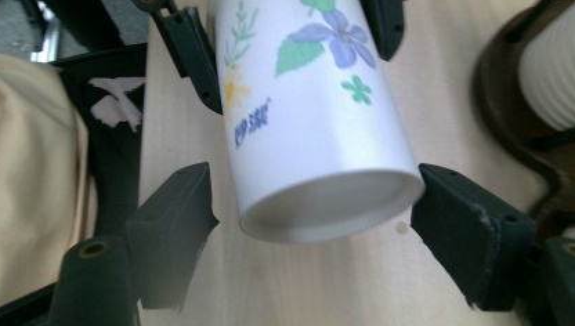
[request] Is point (141, 29) or is point (33, 199) the farther one from the camera?
[reply] Point (141, 29)
[request] How far away from the viewer does point (227, 243) sit? (Unit: mm) A rough figure will do. Spell it out.
[reply] One hundred seventy-one millimetres
[request] Is point (355, 134) more in the foreground than point (10, 71)?
[reply] Yes
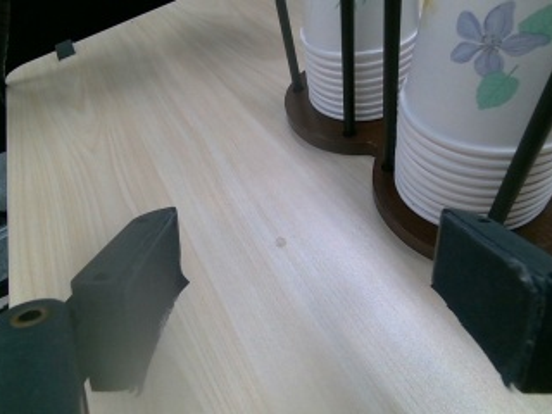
[request] Is point (532, 195) or is point (514, 163) the farther one from the camera?
[reply] Point (532, 195)
[request] How far away from the viewer does point (19, 164) sit? (Unit: mm) A rough figure will do. Spell it out.
[reply] Three hundred four millimetres
[request] Is point (42, 295) more in the foreground than point (447, 233)?
[reply] No
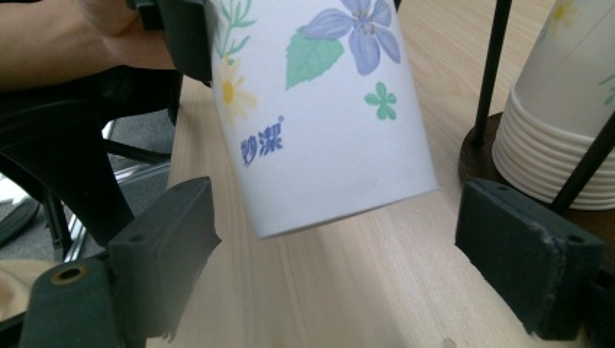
[request] Is point (508, 141) or is point (324, 160) the farther one from the camera?
[reply] Point (508, 141)
[request] How far away from the viewer does point (395, 137) sit? (Unit: mm) A rough figure will do. Spell it out.
[reply] Seventy-two millimetres
[request] Is point (483, 331) more in the foreground than point (299, 221)?
[reply] No
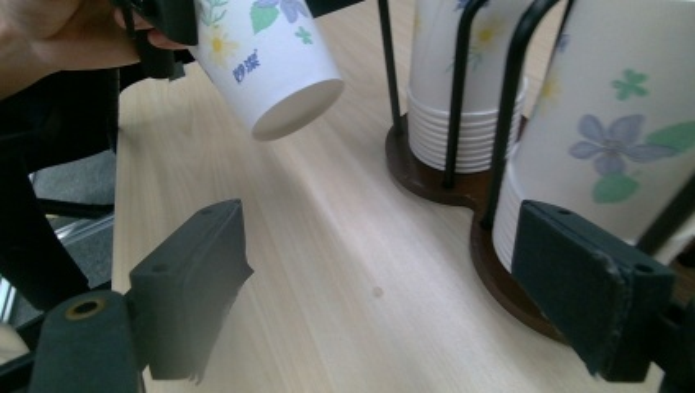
[request] Is point (45, 194) or is point (666, 112) the farther one from the camera?
[reply] Point (45, 194)
[request] How far away from the viewer does point (417, 259) sit? (Unit: mm) A rough figure will do. Spell it out.
[reply] Two hundred nine millimetres
[request] Is point (72, 221) more in the foreground than point (272, 323)?
[reply] No
